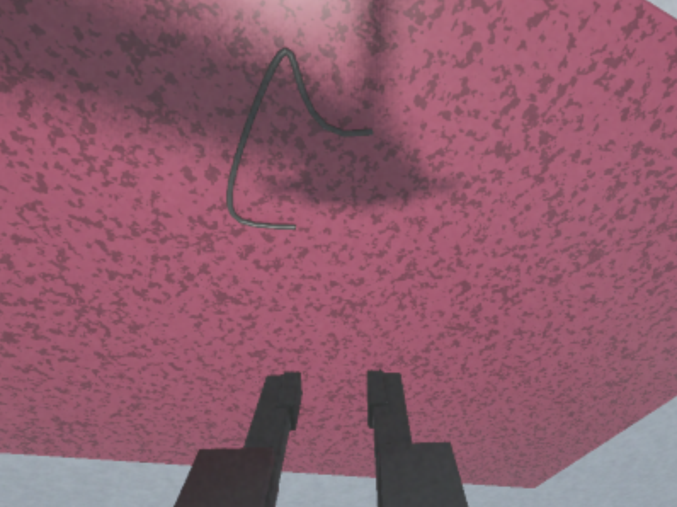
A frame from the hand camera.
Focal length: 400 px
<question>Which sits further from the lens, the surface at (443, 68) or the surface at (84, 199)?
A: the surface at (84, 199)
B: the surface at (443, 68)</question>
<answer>A</answer>
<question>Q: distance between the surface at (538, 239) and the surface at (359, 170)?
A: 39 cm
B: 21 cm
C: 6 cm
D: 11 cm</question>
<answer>B</answer>
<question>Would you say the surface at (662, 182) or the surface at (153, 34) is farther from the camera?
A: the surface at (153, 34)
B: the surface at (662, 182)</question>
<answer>B</answer>
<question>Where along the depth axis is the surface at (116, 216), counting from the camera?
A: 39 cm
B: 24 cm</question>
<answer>A</answer>
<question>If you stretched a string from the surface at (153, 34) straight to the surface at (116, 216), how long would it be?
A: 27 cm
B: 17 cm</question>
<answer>B</answer>
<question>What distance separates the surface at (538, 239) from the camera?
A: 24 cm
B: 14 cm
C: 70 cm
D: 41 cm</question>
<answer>D</answer>
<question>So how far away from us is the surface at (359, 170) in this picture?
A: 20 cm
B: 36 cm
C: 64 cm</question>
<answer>B</answer>
